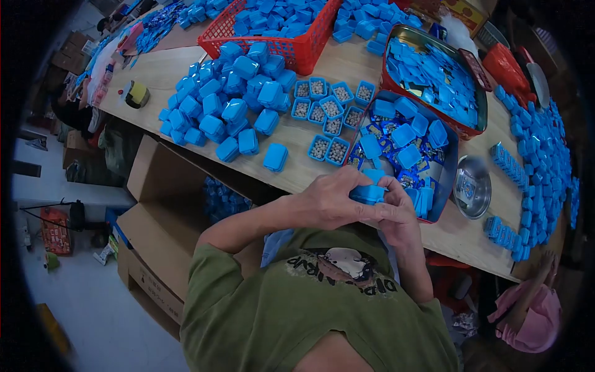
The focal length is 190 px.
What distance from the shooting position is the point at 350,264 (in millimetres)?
320

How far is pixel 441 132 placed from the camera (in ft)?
1.212

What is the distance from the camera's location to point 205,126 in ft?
1.269

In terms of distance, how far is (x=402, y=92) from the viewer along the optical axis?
14.24 inches

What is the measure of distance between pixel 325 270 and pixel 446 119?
0.446 meters

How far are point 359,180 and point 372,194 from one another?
0.036m

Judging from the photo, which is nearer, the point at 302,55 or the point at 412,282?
the point at 412,282

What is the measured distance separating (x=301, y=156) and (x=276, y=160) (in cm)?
6.8

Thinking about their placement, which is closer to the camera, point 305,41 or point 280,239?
point 305,41

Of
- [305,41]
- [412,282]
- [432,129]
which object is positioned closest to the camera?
[412,282]

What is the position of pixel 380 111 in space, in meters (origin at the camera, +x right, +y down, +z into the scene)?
(0.186, -0.197, 0.412)

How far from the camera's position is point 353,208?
22.9 centimetres

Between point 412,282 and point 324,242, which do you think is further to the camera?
point 324,242

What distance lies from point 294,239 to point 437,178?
39.5 cm

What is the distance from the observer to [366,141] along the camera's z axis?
41.9 centimetres

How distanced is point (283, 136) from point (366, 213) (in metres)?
0.302

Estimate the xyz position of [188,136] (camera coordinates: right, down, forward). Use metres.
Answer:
(-0.319, -0.152, 0.438)

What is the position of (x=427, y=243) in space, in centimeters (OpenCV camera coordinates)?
(30.5, 13.0, 38.8)

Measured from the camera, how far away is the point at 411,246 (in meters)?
0.255

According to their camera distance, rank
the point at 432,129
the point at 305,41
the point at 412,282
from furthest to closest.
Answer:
the point at 432,129, the point at 305,41, the point at 412,282

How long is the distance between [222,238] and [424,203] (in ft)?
1.369

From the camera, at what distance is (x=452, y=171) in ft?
1.187

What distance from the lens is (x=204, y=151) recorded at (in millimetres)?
460
